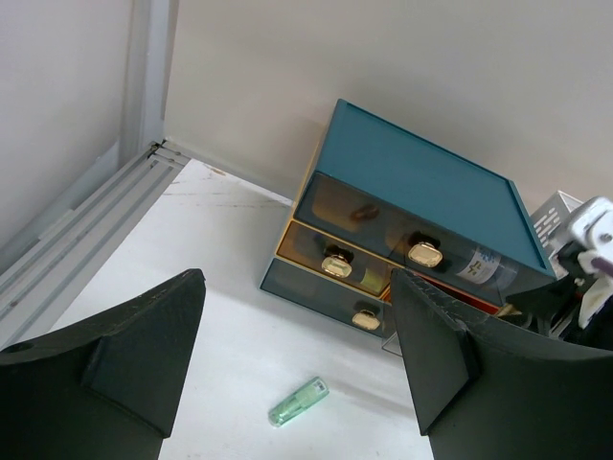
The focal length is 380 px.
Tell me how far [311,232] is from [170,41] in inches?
18.19

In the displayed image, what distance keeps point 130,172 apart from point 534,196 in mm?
741

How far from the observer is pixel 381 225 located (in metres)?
0.451

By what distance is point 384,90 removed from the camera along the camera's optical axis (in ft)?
2.037

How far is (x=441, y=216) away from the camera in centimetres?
45.5

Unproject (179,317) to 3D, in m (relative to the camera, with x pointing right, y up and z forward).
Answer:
(-0.043, -0.027, 0.123)

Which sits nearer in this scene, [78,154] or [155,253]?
[155,253]

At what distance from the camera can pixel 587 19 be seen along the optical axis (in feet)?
1.682

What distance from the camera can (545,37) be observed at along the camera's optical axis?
1.751 ft

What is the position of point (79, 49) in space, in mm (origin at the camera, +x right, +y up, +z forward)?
(-329, 266, 531)

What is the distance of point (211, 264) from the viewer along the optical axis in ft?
1.870

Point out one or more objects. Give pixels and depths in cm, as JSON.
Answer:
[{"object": "green tube", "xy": [300, 402], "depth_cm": 46.0}, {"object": "cabinet", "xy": [412, 216], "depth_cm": 43.5}]

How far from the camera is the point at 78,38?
0.518 metres

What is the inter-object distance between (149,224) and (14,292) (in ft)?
0.627

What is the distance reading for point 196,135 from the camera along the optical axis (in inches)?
29.21

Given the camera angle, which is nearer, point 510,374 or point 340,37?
point 510,374

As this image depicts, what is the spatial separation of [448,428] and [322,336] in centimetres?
47.8

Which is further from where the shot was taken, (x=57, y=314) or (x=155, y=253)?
(x=155, y=253)
